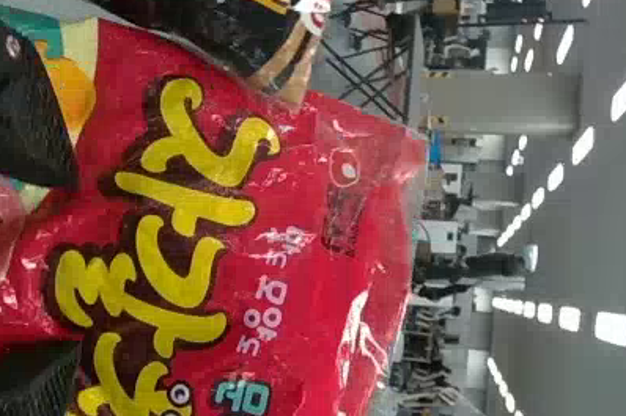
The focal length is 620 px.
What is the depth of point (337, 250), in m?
0.189
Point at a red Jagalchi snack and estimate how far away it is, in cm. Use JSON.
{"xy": [225, 266], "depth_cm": 18.4}
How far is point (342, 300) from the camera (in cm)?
18.8
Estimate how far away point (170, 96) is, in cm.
19.1
